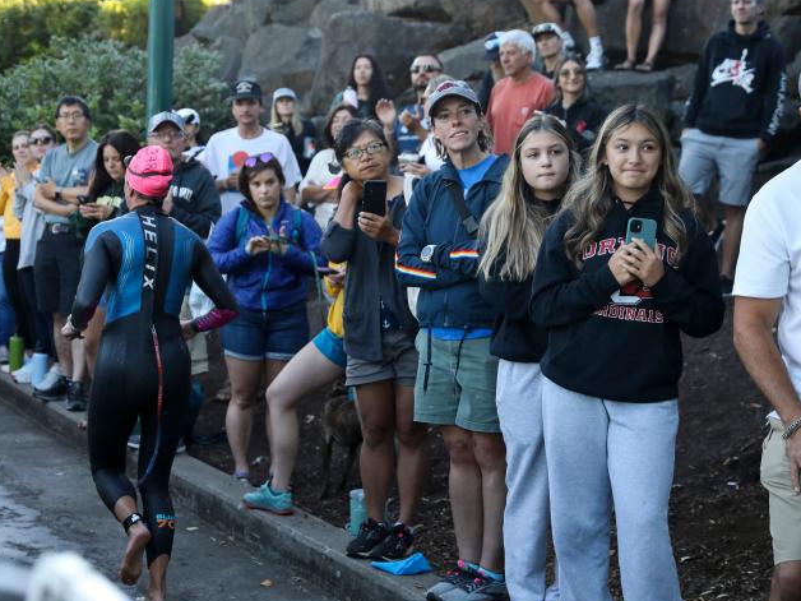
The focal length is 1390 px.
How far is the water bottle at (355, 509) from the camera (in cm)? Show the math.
Edges: (359, 488), (354, 535)
True span ≈ 24.0 cm
Span in pixels = √((359 − 354)² + (535 − 488)²) = 47 px
Depth = focal length × true span / span in pixels = 1390 × 24.0 / 47 = 709.8 cm
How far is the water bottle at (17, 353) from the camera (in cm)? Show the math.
Edges: (15, 334), (15, 371)
True span ≈ 31.2 cm
Span in pixels = 371 − 334 = 37 px
Depth = focal length × true span / span in pixels = 1390 × 31.2 / 37 = 1172.1 cm
